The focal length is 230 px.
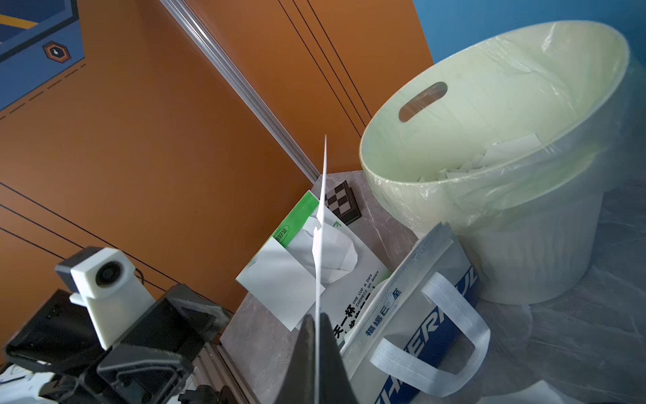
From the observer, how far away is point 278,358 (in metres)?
0.57

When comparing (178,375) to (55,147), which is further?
(55,147)

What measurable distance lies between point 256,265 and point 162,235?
0.48m

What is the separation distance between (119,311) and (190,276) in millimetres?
597

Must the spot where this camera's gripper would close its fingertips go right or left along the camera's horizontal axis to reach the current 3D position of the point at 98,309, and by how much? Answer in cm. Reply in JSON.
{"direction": "left", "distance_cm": 19.8}

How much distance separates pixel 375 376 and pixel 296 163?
857 millimetres

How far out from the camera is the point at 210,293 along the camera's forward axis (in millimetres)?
789

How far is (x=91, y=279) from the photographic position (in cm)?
19.3

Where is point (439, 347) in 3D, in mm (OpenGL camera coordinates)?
(164, -185, -299)

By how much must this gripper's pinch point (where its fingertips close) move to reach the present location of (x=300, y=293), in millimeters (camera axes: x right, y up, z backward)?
(-28, -107, -304)

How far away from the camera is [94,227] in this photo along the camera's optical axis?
23.73 inches

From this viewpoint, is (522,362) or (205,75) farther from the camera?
(205,75)

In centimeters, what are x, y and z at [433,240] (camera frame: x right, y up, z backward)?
(11.7, -4.0, -22.6)

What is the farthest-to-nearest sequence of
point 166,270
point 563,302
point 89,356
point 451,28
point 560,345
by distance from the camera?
1. point 166,270
2. point 451,28
3. point 563,302
4. point 560,345
5. point 89,356

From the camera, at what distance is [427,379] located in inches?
10.33

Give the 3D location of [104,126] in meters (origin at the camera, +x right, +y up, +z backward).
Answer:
(-0.577, 0.180, -0.616)

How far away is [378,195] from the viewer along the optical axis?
0.982ft

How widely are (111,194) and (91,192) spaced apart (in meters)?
0.04

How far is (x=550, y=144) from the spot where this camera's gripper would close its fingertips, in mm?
218

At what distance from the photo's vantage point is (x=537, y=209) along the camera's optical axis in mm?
217

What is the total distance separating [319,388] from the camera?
0.06 metres

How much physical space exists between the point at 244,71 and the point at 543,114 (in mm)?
821

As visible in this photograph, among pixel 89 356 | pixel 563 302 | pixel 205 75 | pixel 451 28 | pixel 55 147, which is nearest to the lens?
pixel 89 356

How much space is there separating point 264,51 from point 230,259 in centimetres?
66.5

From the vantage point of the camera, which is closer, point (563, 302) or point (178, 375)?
point (178, 375)

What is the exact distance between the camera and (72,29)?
0.57m

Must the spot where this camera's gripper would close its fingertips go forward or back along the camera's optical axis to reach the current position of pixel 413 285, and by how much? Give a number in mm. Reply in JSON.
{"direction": "forward", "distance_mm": 137}
